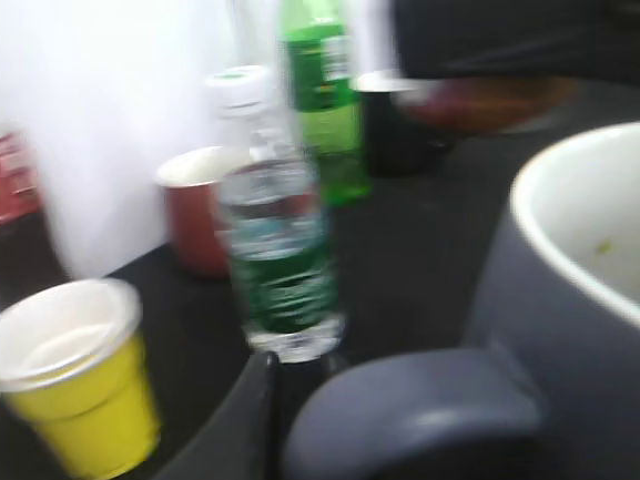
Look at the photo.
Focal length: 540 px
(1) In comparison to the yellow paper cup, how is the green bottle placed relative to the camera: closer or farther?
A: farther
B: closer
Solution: A
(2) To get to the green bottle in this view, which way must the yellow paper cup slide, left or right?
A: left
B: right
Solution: B
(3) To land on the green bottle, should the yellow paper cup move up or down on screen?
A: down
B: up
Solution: B
